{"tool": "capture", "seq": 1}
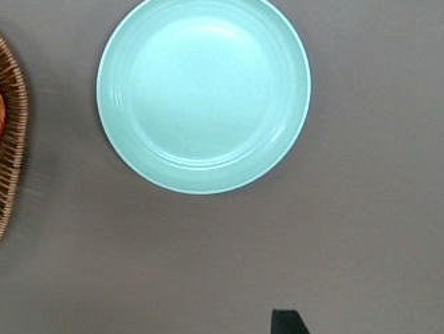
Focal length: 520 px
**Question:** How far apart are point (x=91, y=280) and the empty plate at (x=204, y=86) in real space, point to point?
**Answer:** 23.4 centimeters

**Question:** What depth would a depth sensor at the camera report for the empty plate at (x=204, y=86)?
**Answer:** 49.7 centimeters

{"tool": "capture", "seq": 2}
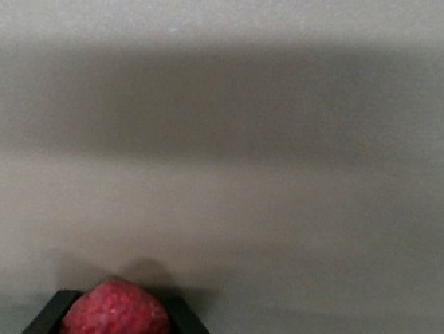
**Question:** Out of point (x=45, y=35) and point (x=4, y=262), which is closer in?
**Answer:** point (x=45, y=35)

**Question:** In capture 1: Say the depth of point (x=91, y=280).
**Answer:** 54.2 centimeters

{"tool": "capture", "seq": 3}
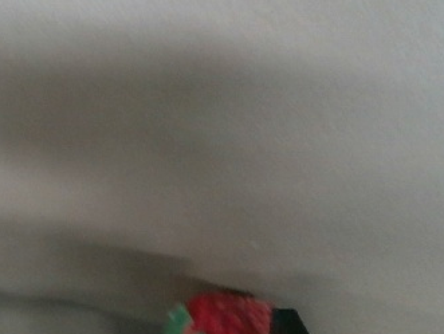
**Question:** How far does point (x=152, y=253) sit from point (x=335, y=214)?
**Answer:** 5.9 centimeters

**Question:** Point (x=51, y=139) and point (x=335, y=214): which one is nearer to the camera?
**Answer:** point (x=51, y=139)

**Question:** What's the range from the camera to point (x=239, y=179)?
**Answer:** 16.1 centimeters

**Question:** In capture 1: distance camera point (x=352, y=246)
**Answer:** 57.9 centimeters

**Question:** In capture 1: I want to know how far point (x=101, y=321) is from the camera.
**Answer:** 55.8 centimeters

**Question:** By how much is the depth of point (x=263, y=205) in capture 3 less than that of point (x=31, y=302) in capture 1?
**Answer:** 37.2 centimeters

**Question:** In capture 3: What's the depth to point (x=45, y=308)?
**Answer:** 16.1 centimeters

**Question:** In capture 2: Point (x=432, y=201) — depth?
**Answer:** 14.4 centimeters

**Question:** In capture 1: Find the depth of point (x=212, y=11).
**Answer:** 47.3 centimeters

